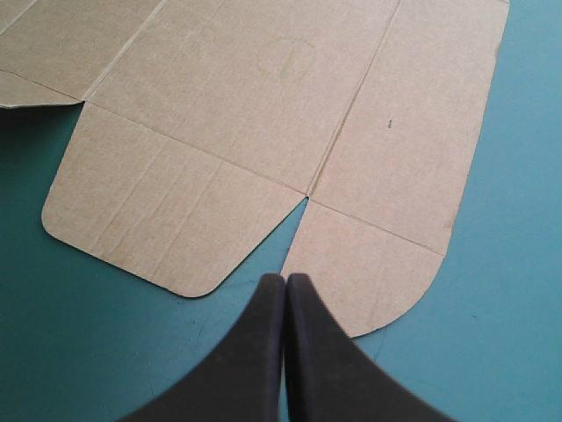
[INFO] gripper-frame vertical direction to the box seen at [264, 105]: up
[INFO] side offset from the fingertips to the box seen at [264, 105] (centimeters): 1.3 to the left
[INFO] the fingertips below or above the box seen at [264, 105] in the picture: below
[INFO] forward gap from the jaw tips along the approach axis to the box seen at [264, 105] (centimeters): 20.3
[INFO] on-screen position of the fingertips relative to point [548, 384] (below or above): above
